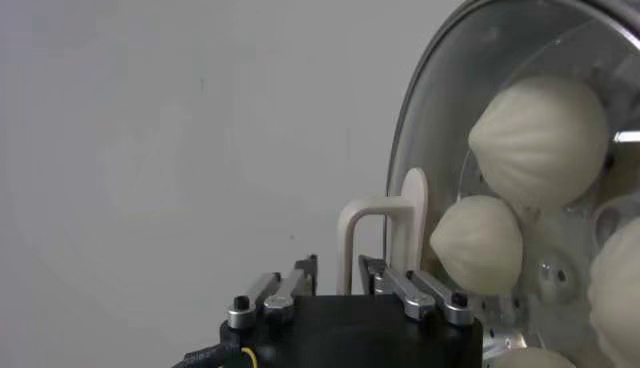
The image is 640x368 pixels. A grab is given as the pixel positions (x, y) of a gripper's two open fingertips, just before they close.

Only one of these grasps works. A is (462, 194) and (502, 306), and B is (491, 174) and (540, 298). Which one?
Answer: A

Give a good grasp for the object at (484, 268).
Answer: [[461, 194], [510, 299]]

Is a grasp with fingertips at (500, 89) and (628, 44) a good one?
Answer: No

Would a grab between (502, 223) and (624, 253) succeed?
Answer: No

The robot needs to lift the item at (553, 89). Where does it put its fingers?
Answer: [[508, 208], [576, 63]]

